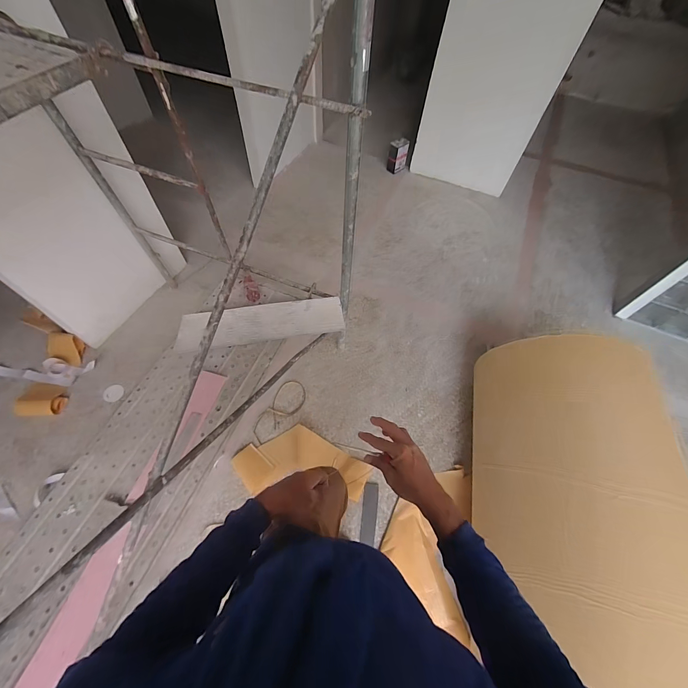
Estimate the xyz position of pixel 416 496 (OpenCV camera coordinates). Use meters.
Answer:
(0.117, 0.246, 0.499)

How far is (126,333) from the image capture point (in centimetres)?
188.9

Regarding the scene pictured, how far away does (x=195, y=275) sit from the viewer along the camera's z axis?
2.196m

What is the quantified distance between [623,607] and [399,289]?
5.926 feet

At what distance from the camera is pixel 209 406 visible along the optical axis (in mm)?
1161

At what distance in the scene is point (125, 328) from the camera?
1.931 m

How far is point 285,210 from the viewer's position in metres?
2.432

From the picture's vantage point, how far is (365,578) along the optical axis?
0.309m

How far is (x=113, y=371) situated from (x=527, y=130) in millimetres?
3141

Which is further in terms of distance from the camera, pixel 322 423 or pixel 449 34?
pixel 449 34

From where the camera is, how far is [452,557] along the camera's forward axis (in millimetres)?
459

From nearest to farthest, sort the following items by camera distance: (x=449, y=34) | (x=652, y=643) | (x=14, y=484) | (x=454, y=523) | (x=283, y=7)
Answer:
(x=454, y=523), (x=652, y=643), (x=14, y=484), (x=283, y=7), (x=449, y=34)

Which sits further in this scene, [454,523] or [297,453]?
[297,453]

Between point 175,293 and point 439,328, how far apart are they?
1802 mm

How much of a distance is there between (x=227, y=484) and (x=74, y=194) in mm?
1527

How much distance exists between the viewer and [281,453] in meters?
1.581

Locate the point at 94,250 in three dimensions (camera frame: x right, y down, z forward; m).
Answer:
(-1.319, -0.492, 1.630)

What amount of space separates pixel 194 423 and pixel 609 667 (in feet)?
5.433

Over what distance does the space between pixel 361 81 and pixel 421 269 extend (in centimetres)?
168.1

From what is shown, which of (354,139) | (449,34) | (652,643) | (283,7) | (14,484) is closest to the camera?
(354,139)

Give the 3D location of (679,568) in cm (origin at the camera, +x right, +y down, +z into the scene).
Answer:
(94.1, 63.1, 86.6)

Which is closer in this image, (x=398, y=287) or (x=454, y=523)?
(x=454, y=523)

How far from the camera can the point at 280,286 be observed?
149.6 cm
